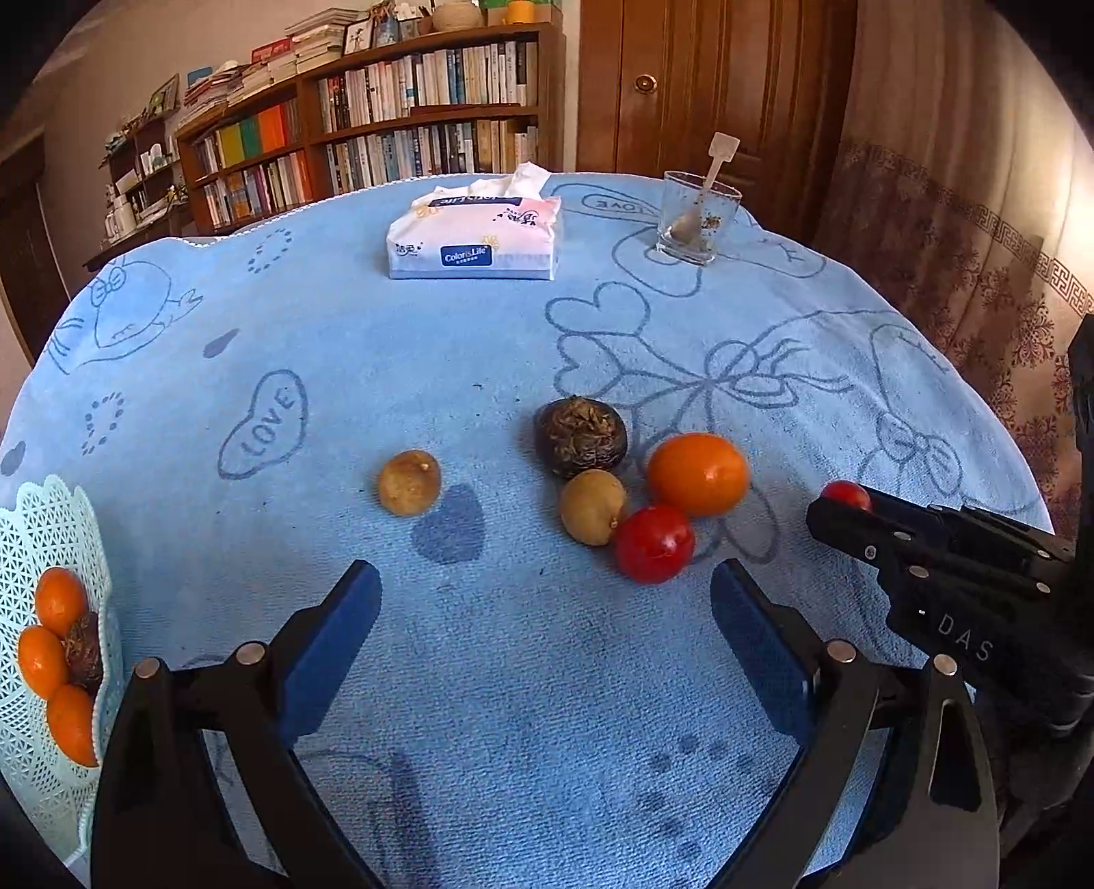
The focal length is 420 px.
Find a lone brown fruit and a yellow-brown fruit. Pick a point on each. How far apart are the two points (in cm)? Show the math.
Lone brown fruit: at (409, 483), depth ≈ 15.6 cm
Yellow-brown fruit: at (592, 507), depth ≈ 15.1 cm
Gap in the image plane ≈ 7.0 cm
Depth gap = 15.6 − 15.1 = 0.5 cm
Straight-line distance = √(gap in the image plane² + depth gap²) = √(7.0² + 0.5²) = 7.0 cm
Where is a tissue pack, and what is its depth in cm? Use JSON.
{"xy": [476, 233], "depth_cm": 26.8}
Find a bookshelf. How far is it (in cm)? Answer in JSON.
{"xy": [383, 117], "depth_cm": 95.0}
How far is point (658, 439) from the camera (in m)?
0.20
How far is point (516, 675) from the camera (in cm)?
12.8
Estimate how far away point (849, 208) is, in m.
0.74
